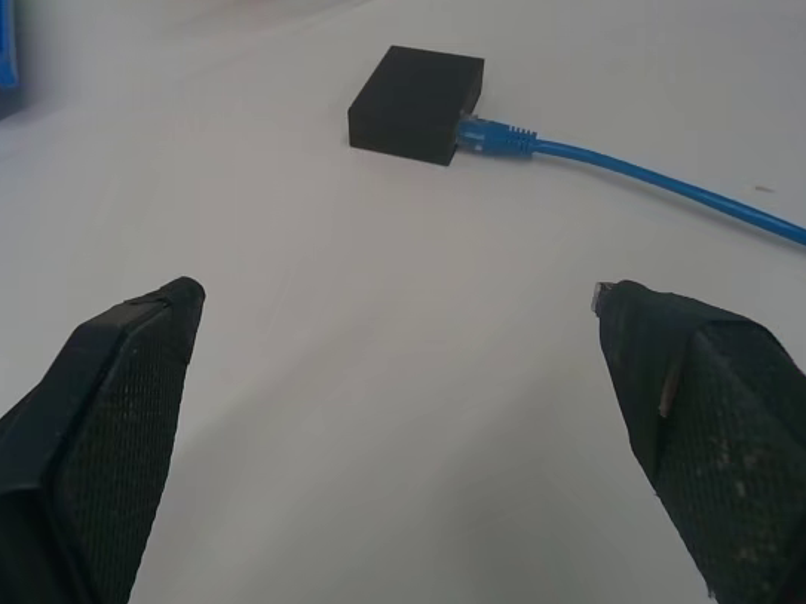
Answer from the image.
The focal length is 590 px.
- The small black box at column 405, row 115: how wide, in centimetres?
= 4.5
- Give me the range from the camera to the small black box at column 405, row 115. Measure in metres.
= 0.231
